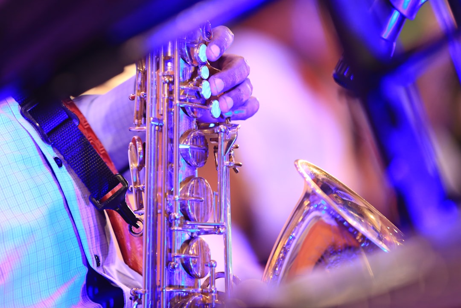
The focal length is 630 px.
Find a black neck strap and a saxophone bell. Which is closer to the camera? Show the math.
Black neck strap: at (78, 154), depth ~ 63.7 cm
Saxophone bell: at (328, 229), depth ~ 56.6 cm
Compare the depths: 56.6 < 63.7
Answer: saxophone bell
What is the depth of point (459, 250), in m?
0.291
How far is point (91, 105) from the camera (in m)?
0.764
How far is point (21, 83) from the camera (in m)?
0.324
